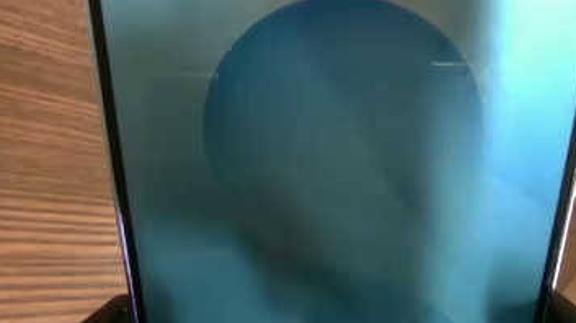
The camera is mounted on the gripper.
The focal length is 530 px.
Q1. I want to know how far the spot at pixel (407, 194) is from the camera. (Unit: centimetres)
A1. I'd say 8.1 cm.

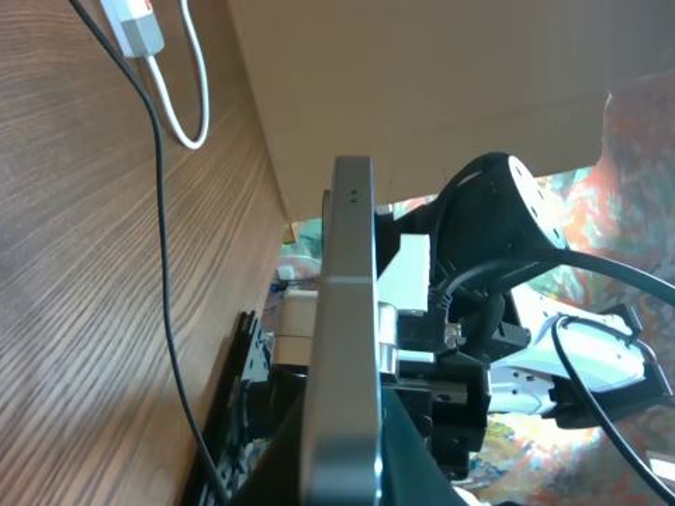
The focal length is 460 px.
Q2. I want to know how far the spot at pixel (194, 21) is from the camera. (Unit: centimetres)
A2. I'd say 60.6 cm.

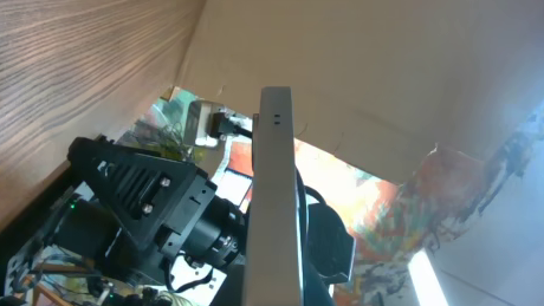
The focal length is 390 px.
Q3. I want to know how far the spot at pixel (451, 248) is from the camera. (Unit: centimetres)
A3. I'd say 309.2 cm.

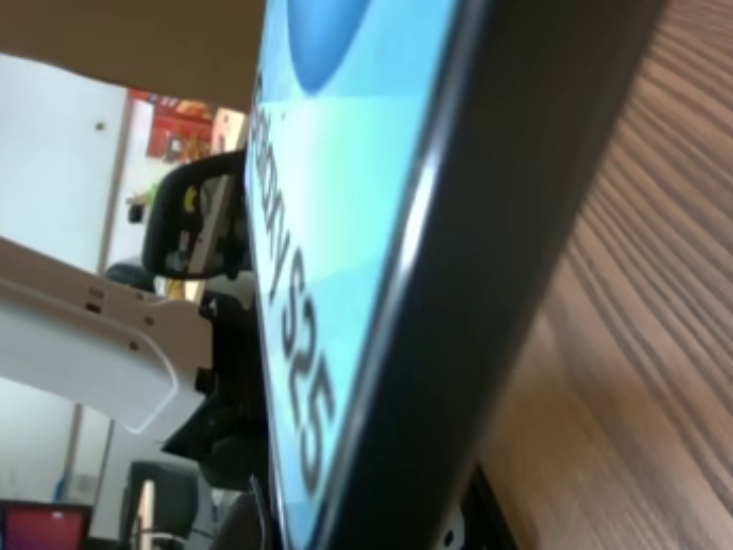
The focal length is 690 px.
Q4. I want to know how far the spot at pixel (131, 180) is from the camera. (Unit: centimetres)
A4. I'd say 207.2 cm.

